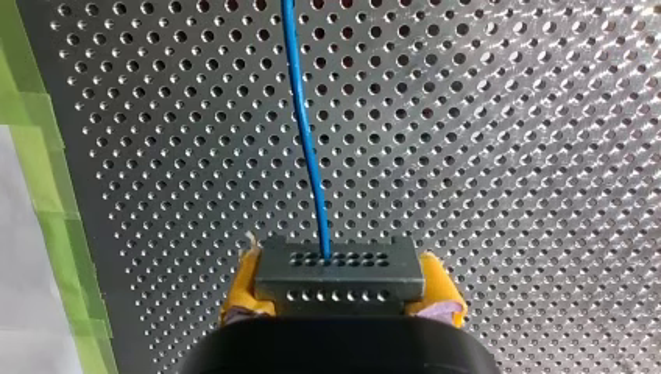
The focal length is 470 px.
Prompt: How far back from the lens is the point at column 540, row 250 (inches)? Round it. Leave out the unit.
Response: 16

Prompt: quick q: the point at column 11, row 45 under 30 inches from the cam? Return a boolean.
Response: true

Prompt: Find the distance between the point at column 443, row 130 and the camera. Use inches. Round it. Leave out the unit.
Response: 14

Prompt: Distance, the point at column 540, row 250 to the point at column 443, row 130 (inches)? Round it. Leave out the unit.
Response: 6

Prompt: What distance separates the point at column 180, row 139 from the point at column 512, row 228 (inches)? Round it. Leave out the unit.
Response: 11

